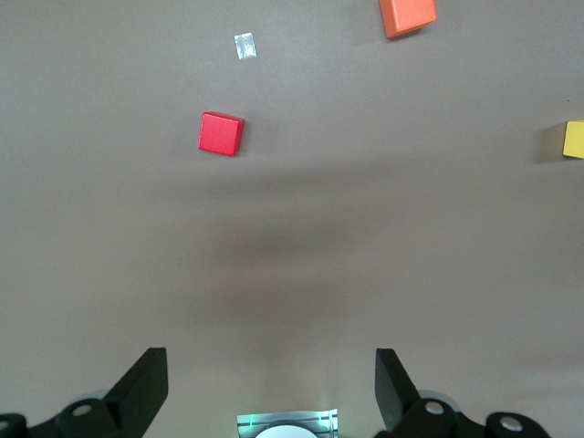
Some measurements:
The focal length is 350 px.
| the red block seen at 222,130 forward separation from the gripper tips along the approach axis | 31.3 cm |
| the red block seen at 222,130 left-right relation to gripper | left |
